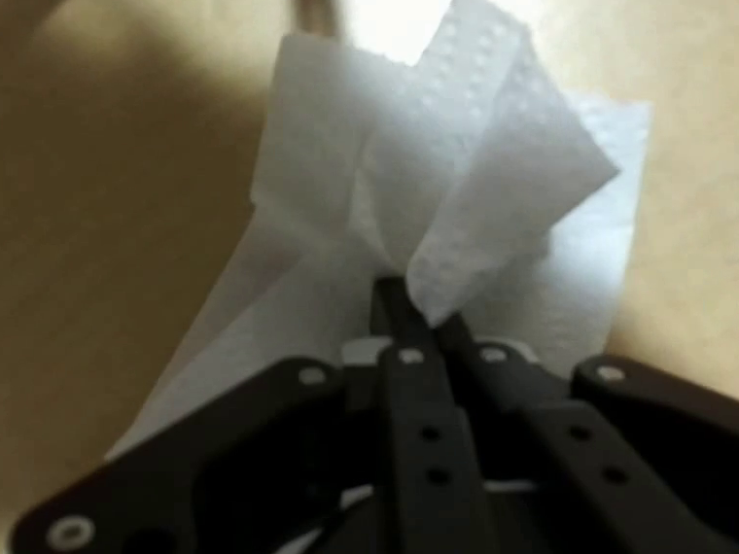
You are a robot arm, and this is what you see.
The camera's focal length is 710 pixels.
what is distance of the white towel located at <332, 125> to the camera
16.3 cm
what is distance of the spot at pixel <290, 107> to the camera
16.2 cm
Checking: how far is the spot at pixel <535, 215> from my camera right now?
16.2 cm
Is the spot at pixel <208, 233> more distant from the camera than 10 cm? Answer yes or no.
yes
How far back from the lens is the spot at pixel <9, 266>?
18.5 cm
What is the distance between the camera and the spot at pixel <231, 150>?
18.1 cm
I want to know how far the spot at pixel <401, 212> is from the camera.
16.6 cm
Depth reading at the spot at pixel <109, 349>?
18.5 cm
